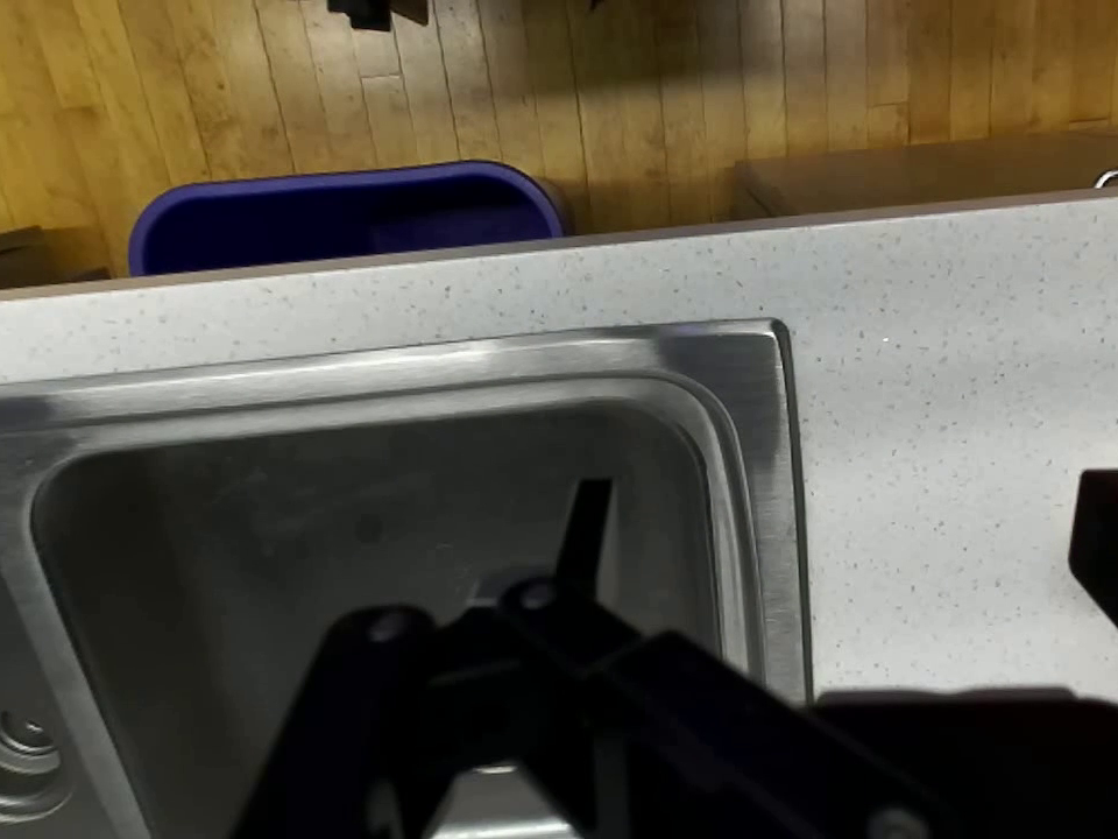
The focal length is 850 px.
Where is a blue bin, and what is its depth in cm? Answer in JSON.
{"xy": [492, 176], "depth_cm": 81.8}
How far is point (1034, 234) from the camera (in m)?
0.42
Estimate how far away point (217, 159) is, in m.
1.32
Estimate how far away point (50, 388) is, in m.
0.41
